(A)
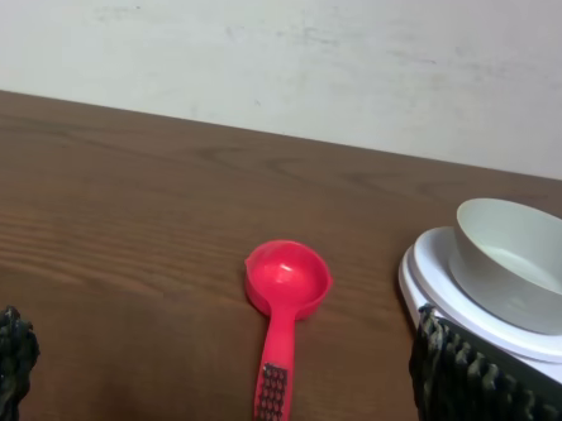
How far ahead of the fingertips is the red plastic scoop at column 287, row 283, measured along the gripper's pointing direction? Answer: 196 mm.
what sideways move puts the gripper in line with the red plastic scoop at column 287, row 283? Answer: 49 mm right.
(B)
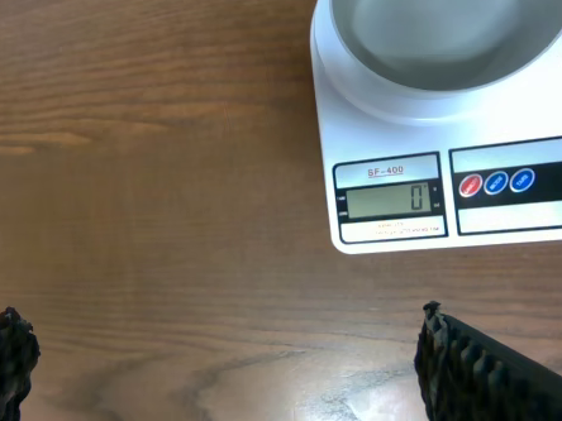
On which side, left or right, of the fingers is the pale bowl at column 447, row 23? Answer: Right.
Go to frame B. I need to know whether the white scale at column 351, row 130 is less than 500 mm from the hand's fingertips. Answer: Yes.
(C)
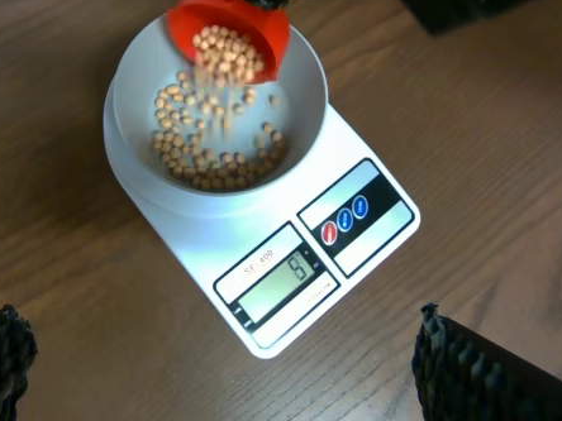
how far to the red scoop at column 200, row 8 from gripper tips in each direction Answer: 13 mm left, then 66 mm up, then 149 mm forward.
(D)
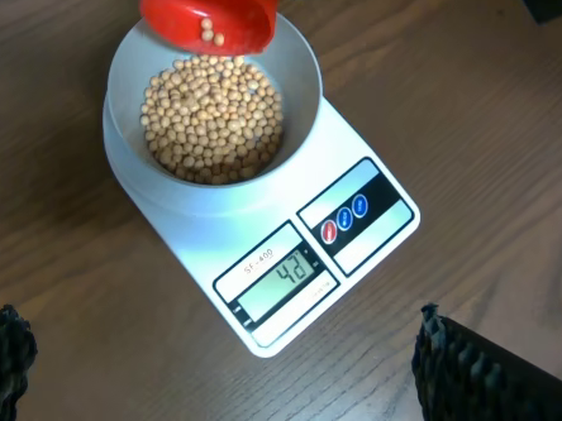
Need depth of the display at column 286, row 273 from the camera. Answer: 270 mm.
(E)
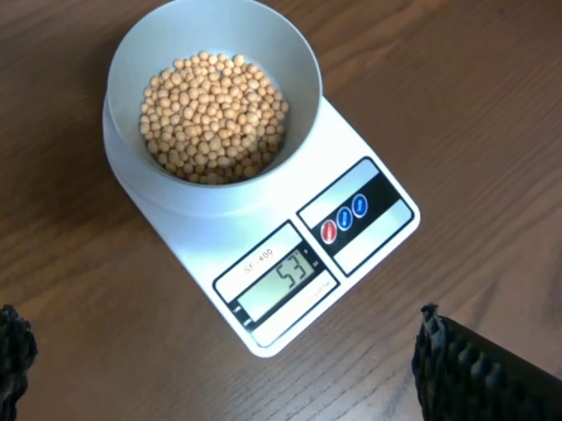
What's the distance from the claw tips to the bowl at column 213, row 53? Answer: 222 mm.
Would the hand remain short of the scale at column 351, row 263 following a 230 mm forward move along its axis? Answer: No.
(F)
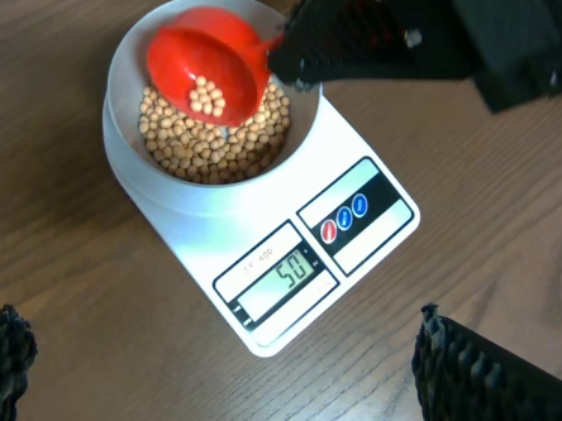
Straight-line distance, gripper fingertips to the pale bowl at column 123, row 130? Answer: 159 mm.
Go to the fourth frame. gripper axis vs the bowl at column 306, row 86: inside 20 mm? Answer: No.
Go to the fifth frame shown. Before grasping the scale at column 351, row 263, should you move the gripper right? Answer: Yes.
